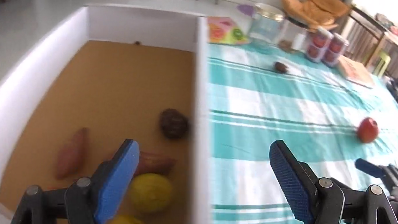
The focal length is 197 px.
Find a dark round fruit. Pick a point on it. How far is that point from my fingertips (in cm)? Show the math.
Where the fingertips would meet: pixel (202, 140), depth ≈ 13.1 cm
Dark round fruit: pixel (174, 122), depth ≈ 27.7 cm
Forward = object depth - fingertip depth = 27.7 - 13.1 = 14.6 cm
Right of the fingertips ≈ -4.1 cm
Down from the fingertips ≈ 1.3 cm
Distance = √(forward² + right² + down²) = √(14.6² + (-4.1)² + 1.3²) = 15.2 cm
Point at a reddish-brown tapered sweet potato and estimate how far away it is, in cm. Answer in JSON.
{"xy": [73, 157], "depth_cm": 20.4}
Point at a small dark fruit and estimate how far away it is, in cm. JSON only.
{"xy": [281, 67], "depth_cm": 48.7}
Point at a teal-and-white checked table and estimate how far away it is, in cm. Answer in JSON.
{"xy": [269, 107], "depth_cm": 39.2}
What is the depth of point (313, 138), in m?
0.348
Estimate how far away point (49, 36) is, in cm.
27.0
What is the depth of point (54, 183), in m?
0.185
